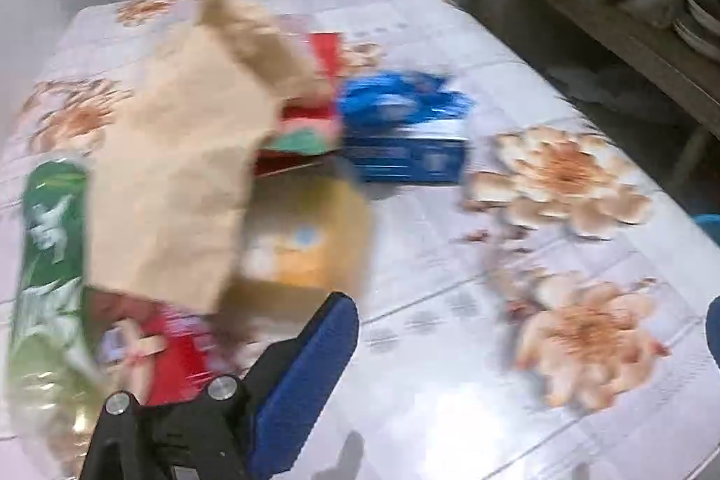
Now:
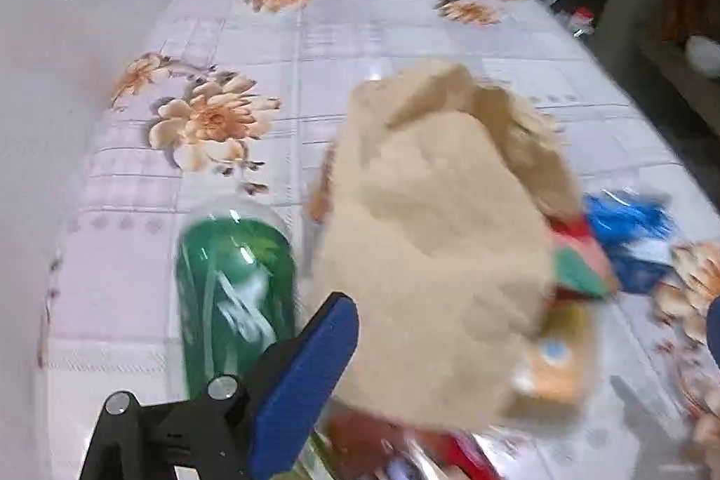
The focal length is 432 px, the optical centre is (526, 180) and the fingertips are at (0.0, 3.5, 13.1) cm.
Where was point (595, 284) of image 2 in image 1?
[315, 146]
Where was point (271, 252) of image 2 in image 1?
[75, 182]
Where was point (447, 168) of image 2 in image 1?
[182, 71]
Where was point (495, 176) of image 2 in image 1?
[218, 69]
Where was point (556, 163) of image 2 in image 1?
[277, 45]
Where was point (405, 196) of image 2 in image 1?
[151, 104]
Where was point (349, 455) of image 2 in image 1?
[97, 331]
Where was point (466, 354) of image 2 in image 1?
[172, 225]
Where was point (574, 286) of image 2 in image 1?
[288, 150]
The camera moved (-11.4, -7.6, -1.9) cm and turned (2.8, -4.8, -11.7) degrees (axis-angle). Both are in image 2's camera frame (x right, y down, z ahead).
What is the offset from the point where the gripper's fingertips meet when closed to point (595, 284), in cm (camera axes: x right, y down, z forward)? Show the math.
In image 1: (315, 146)
Lens distortion: too large to triangulate
Depth by eye ≈ 20.8 cm
Right of the camera = (x − centre x) × depth / focal length = (595 − 526) × 20.8 / 432 = 3.3 cm
Down from the camera = (y − centre y) × depth / focal length = (284 − 180) × 20.8 / 432 = 5.0 cm
Offset = (right, down, depth) − fingertips = (3.3, 5.0, 20.8) − (0.0, 3.5, 13.1) = (3.3, 1.5, 7.7) cm
Would the fingertips close on that exact spot? no
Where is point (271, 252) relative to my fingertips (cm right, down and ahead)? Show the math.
In image 1: (75, 182)
Lens distortion: too large to triangulate
Depth by eye ≈ 17.8 cm
Right of the camera ≈ -12.2 cm
Down from the camera ≈ 3.4 cm
Offset = (right, down, depth) − fingertips = (-12.2, 3.4, 17.8) − (0.0, 3.5, 13.1) = (-12.2, -0.1, 4.7) cm
Would the fingertips close on that exact spot? no
